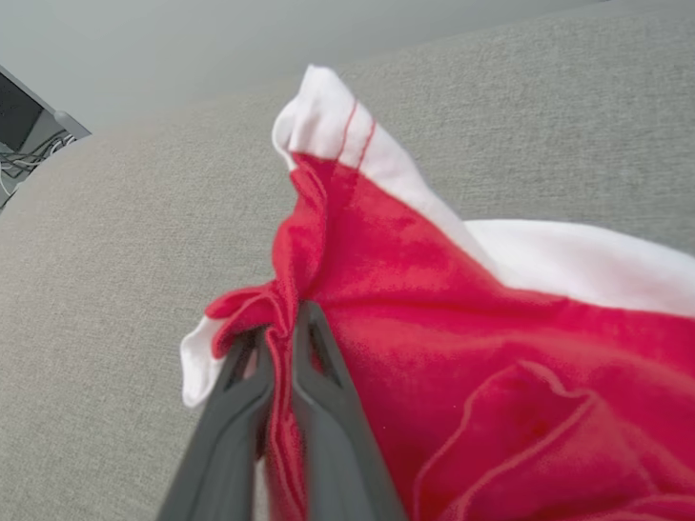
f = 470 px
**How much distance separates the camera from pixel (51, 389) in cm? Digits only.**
27.2

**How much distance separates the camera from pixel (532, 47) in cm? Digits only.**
26.0

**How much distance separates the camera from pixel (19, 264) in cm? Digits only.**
38.1

